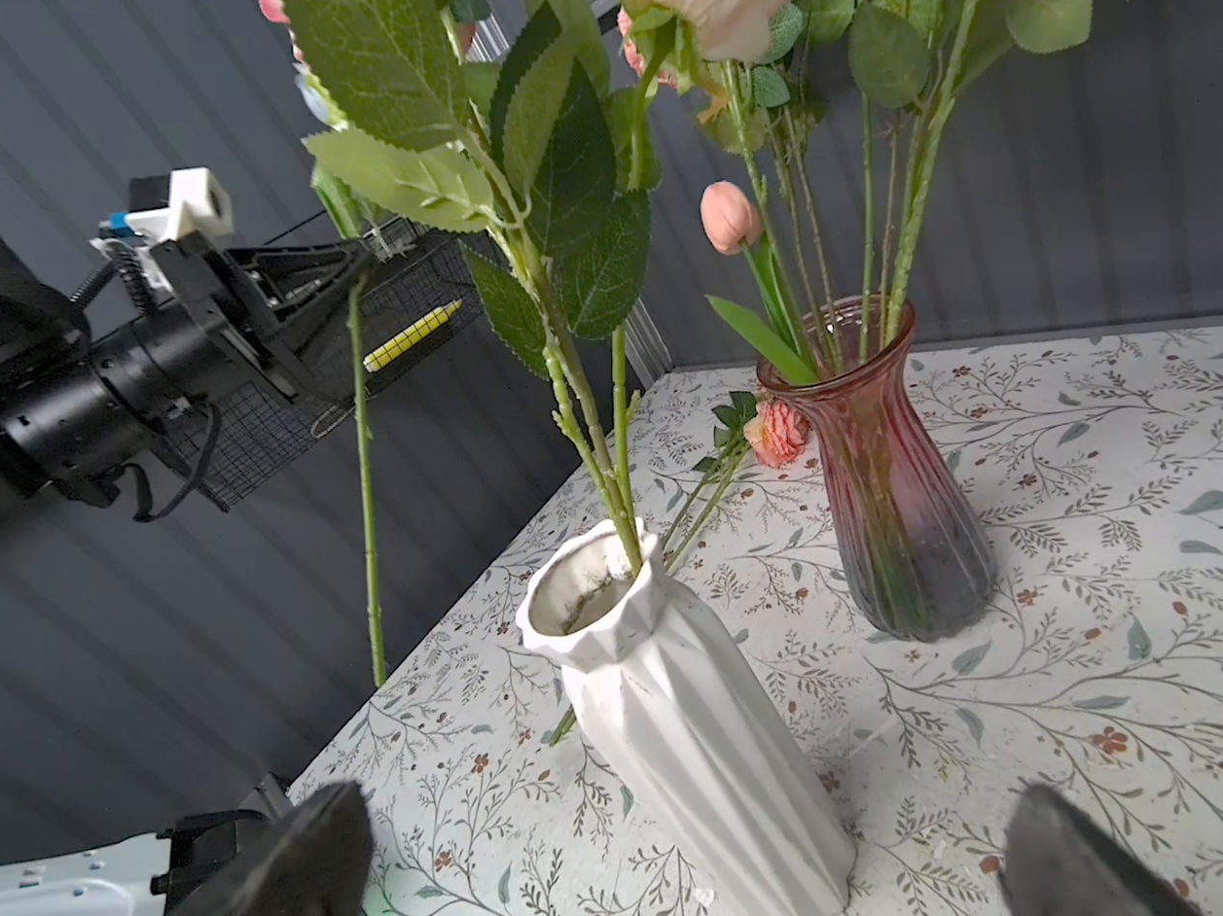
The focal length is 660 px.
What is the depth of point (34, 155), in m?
0.60
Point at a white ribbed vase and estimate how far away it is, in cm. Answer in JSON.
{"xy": [688, 719], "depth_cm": 27.9}
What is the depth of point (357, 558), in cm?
80.1
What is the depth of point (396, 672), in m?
0.77
